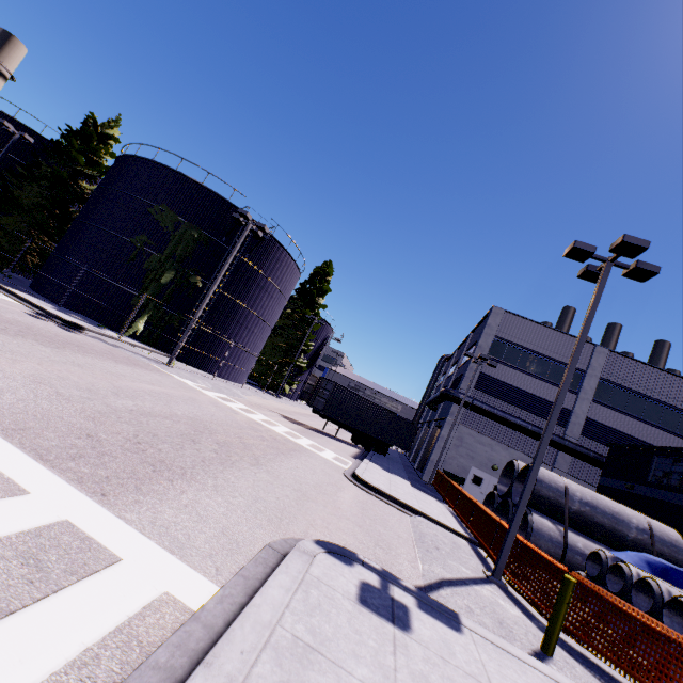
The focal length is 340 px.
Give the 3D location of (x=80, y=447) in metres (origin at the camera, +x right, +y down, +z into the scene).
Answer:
(-4.19, 1.71, 5.49)

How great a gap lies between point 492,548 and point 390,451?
91.2ft

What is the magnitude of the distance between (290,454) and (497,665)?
361 inches

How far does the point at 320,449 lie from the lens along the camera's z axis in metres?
17.3

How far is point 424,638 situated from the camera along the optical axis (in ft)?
14.2

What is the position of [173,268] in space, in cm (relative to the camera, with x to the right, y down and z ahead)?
(-1177, -512, 2391)

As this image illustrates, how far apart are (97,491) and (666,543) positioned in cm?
1848

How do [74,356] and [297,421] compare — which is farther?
[297,421]

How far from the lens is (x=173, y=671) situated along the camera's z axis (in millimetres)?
2600

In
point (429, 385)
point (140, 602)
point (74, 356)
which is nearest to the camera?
point (140, 602)

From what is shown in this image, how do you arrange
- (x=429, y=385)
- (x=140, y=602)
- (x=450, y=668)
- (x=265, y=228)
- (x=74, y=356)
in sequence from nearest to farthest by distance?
(x=140, y=602), (x=450, y=668), (x=74, y=356), (x=265, y=228), (x=429, y=385)

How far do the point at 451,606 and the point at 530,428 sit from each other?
21.7m

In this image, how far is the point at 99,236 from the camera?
24031mm

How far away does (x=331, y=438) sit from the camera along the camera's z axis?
25328 mm

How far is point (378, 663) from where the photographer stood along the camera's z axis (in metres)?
3.47

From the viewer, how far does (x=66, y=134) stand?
94.9 feet

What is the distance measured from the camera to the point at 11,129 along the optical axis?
85.5ft

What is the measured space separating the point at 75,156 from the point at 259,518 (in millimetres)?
35089

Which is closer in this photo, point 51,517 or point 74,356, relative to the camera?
point 51,517

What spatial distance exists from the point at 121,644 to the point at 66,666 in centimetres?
40

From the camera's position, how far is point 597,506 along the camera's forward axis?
44.4 feet

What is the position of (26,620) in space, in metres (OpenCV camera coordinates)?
(-2.33, 2.06, 2.52)
